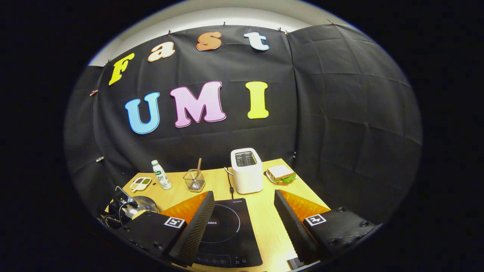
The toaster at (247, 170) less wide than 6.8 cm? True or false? false
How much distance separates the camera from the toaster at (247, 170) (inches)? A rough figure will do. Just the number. 18
